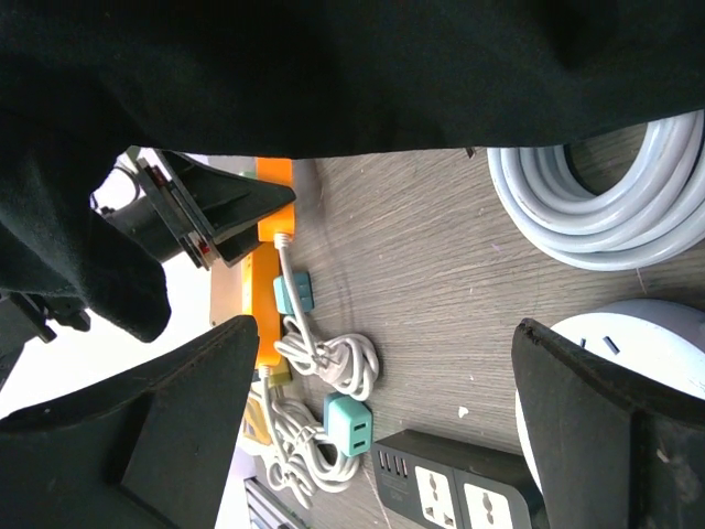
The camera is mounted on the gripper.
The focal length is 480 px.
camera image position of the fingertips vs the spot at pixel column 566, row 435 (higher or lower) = higher
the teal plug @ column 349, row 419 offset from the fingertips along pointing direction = 81mm
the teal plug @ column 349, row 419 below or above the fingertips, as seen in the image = below
